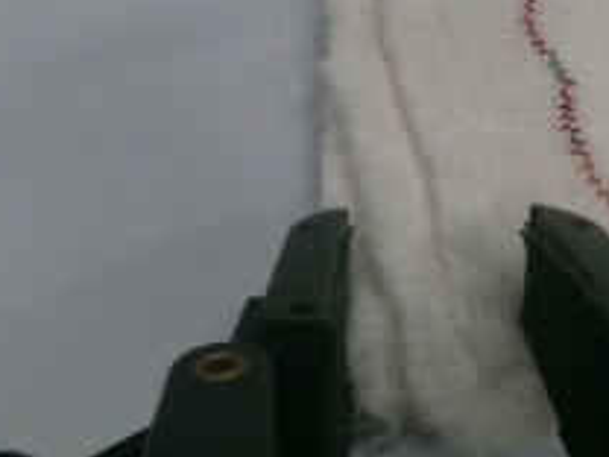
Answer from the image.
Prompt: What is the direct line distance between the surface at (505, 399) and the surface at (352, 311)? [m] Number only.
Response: 0.024

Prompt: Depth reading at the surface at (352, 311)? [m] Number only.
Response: 0.090

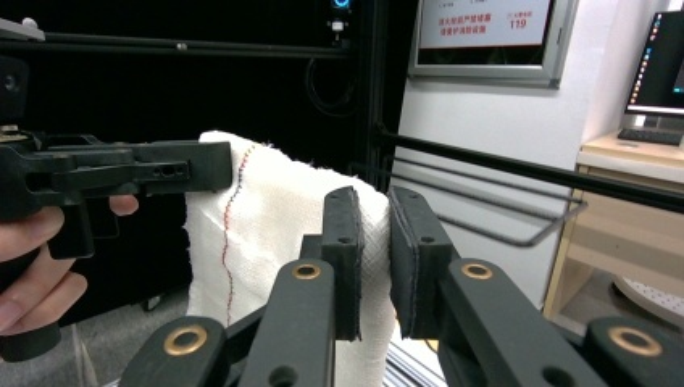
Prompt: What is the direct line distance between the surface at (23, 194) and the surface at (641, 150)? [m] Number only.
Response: 1.405

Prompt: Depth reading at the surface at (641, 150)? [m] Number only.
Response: 1.064

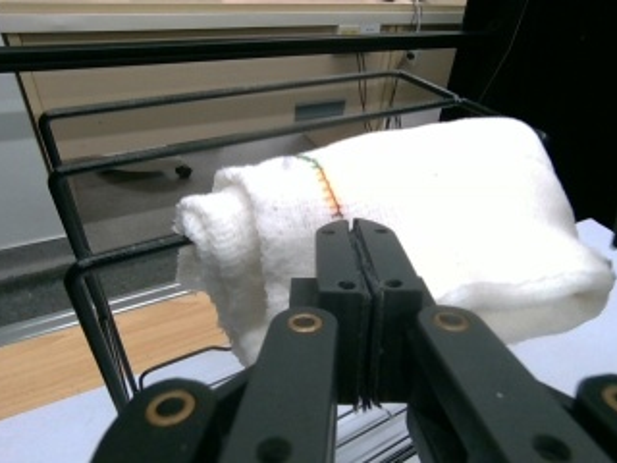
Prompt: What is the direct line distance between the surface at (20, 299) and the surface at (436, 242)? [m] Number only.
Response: 1.392

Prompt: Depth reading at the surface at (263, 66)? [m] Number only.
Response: 1.351

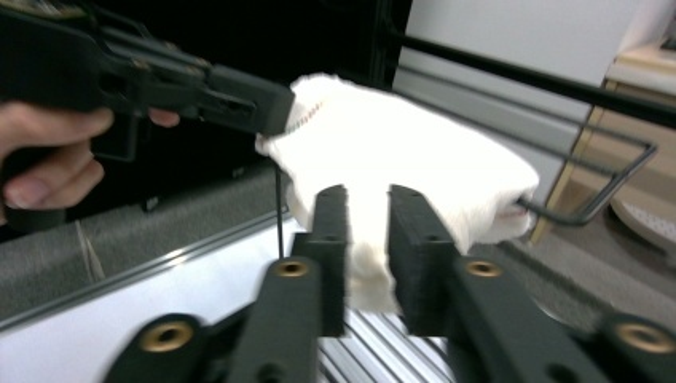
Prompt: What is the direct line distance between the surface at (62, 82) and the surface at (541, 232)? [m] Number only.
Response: 1.543

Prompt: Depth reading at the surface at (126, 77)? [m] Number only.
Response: 0.123

